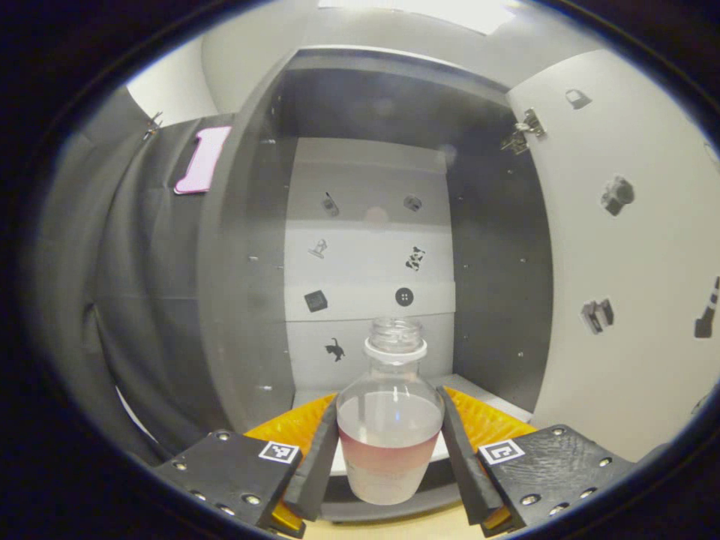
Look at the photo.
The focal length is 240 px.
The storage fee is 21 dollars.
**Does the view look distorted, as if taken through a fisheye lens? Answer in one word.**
Yes

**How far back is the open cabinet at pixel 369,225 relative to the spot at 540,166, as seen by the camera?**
10.4 in.

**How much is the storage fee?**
The storage fee is 21 dollars.

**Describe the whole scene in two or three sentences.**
A robotic gripper with orange and black fingers holds a clear, uncapped bottle with some liquid in it. Behind it is an open cabinet with dark sides and a pale back covered with small grey and black pictures. Dark fabric hangs on the left, and a white panel with more pictures is on the right.

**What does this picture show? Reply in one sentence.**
It shows a gripper holding a clear plastic bottle in front of an open cabinet with small pictures on its back wall.

